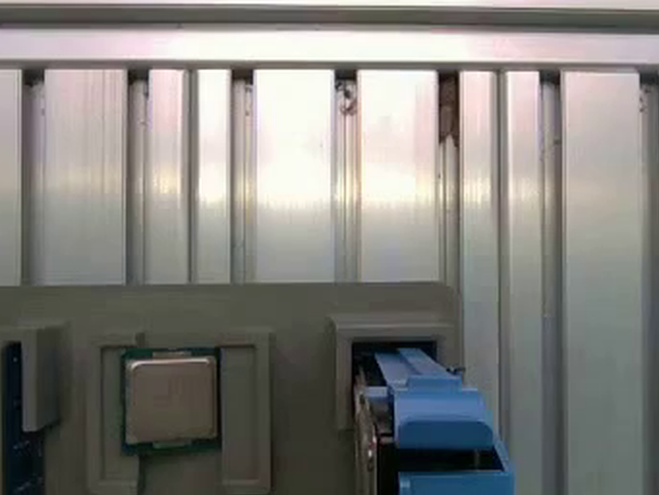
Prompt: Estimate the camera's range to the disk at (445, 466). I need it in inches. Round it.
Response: 5 inches or so.

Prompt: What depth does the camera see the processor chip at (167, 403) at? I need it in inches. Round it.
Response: Depth: 11 inches.

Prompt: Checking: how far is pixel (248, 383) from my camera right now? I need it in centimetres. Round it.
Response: Roughly 28 centimetres.

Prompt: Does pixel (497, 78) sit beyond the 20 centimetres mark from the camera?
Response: Yes

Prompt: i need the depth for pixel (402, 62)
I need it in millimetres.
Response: Roughly 298 millimetres.

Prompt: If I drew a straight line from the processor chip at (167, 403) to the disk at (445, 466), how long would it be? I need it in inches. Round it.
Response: The distance is about 6 inches.

